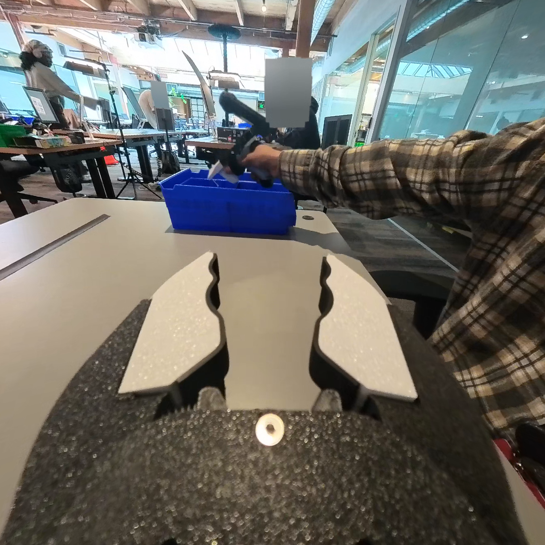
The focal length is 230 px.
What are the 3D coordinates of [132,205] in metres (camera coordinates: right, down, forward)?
(-0.401, -0.191, 0.655)

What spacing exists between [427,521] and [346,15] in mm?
7477

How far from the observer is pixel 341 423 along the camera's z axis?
0.166 ft

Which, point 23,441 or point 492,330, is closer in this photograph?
point 23,441

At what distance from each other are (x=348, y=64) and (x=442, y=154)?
632.8 centimetres

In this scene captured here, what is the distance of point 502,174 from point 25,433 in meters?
0.56

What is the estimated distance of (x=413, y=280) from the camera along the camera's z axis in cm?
48.6

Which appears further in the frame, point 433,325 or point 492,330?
point 433,325

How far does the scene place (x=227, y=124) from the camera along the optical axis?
111.17 inches

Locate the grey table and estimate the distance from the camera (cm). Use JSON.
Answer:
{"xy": [73, 280], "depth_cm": 34.4}

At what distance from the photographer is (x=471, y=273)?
1.135ft

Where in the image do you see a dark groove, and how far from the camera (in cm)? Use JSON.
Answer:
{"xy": [53, 247], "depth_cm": 42.3}

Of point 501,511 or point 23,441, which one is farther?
point 23,441

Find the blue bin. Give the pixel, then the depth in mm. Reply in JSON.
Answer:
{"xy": [230, 211], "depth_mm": 497}

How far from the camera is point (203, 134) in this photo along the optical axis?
4927 mm

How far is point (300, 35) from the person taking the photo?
9.674ft

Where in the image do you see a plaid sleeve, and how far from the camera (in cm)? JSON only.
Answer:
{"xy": [413, 180], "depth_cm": 38.4}

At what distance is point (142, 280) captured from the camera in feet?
1.18

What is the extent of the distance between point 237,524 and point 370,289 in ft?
0.28

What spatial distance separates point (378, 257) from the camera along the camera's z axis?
6.974ft

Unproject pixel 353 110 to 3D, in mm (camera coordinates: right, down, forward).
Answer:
(1617, -3236, 4578)
